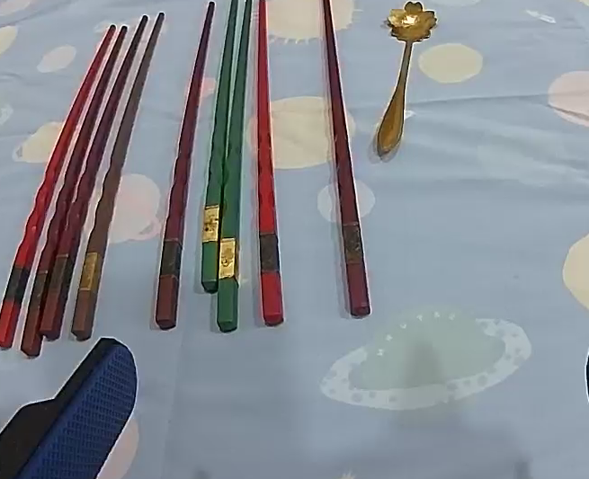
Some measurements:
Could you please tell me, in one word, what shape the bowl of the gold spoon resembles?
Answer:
Flower
How far is the gold flower-bowl spoon at pixel column 404, row 75 located from the surface at column 215, row 181? Roughly is fine.
Answer:
Approximately 12 centimetres
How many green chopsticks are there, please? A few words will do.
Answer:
Two green chopsticks.
Which lies at a shorter distance from the camera: the gold flower-bowl spoon at pixel column 404, row 75 or the surface at column 575, row 134?
Answer:
The surface at column 575, row 134
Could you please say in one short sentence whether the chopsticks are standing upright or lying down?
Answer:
The chopsticks are lying down on the cloth.
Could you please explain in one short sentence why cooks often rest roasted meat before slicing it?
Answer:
Resting helps the meat keep more of its juices when it is cut.
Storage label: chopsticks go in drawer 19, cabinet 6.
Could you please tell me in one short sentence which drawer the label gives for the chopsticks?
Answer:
The label says the chopsticks go in drawer 19.
how far is the surface at column 293, row 31 from the surface at column 42, row 280 in real life
Roughly is fine.
Answer:
Approximately 20 centimetres
